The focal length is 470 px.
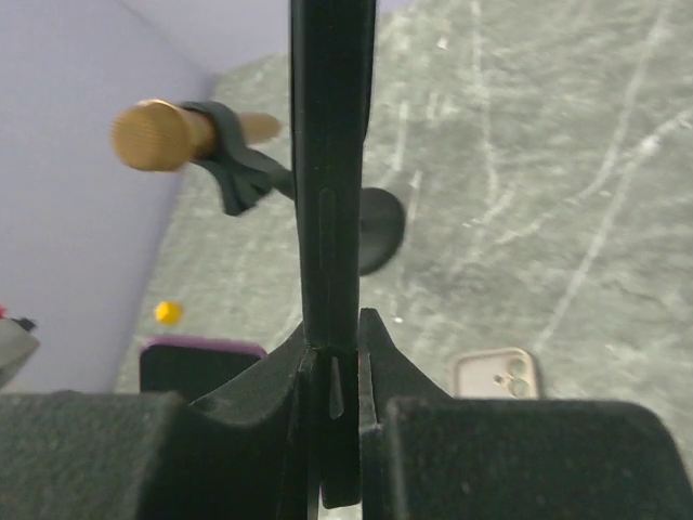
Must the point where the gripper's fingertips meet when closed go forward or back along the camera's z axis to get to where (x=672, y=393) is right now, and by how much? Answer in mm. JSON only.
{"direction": "forward", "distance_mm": 184}

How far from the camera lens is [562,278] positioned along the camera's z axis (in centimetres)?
40.8

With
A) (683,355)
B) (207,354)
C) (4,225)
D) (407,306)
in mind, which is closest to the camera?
(207,354)

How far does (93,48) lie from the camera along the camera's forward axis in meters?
0.78

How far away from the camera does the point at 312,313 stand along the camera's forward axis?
100 mm

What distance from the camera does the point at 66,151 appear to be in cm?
75.5

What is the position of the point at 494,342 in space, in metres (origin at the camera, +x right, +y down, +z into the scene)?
(0.136, 0.076, 0.426)

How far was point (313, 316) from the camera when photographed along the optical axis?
10.0 cm

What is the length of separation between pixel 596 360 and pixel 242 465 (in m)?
0.39

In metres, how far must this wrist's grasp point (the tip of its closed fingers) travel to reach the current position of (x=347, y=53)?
0.09

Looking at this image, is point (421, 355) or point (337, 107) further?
point (421, 355)

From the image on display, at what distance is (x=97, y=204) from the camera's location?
79.3 centimetres

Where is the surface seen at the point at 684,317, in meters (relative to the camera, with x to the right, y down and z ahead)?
(0.256, 0.044, 0.344)

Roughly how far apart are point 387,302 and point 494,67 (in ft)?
0.97

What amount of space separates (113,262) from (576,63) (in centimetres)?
75.2

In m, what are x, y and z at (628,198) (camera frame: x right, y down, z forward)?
(0.245, -0.053, 0.396)

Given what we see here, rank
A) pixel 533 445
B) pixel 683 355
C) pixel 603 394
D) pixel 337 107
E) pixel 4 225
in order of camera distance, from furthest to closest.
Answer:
1. pixel 4 225
2. pixel 603 394
3. pixel 683 355
4. pixel 337 107
5. pixel 533 445

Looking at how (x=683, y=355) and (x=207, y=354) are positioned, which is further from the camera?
(x=683, y=355)

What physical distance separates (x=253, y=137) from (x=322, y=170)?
1.211ft

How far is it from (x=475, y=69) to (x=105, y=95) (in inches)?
24.32

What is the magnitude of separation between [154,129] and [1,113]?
1.813ft

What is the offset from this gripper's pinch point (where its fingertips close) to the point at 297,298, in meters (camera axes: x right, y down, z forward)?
(-0.061, 0.030, 0.444)

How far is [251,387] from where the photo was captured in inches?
3.35

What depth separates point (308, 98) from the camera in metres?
0.08

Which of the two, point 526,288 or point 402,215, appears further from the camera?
point 402,215

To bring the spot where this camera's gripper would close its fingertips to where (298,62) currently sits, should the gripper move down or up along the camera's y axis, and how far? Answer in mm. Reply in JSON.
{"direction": "up", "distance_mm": 50}

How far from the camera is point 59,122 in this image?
74.7 centimetres
